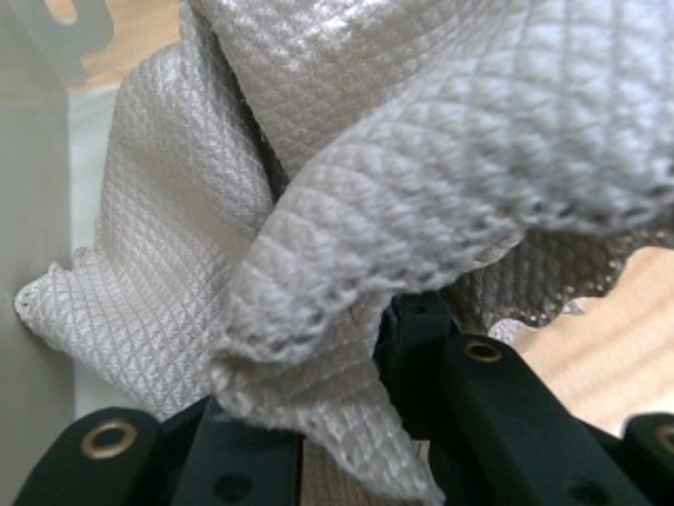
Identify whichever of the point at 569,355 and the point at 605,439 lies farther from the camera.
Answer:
point at 569,355
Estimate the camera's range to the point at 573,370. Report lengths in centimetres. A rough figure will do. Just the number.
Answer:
11
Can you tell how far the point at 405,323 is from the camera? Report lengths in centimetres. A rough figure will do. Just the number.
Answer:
8
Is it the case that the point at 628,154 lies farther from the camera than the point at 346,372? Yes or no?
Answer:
no
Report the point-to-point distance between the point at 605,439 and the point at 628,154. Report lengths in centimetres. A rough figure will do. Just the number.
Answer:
4
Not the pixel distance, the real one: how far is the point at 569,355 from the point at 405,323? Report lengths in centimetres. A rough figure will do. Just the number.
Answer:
6
